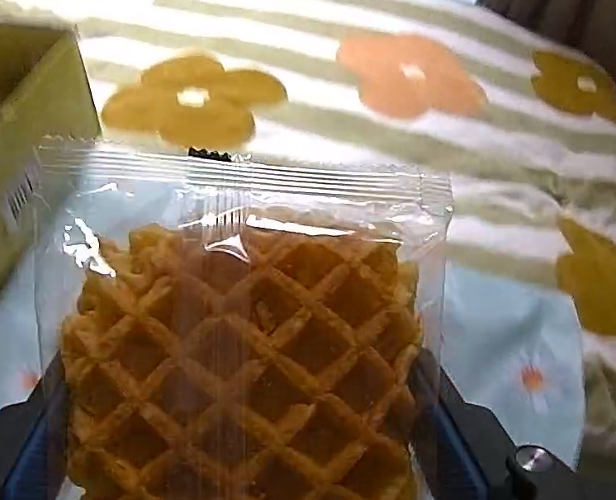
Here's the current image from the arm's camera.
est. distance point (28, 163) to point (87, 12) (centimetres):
76
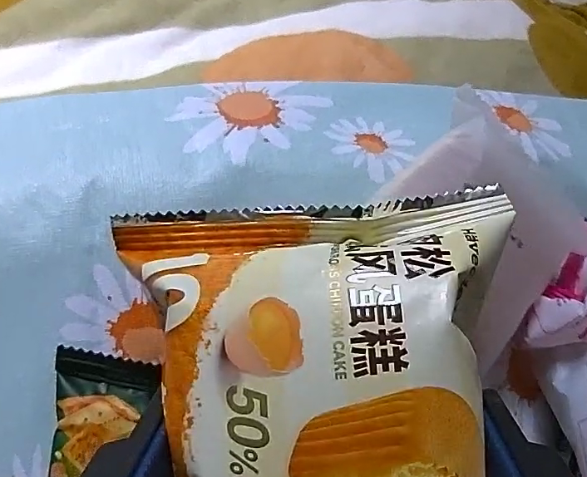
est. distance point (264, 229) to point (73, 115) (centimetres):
12
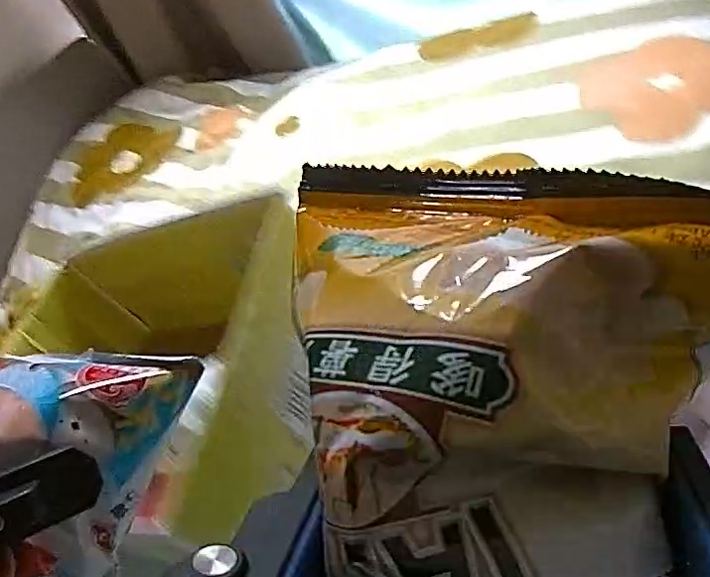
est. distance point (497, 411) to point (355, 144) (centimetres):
98
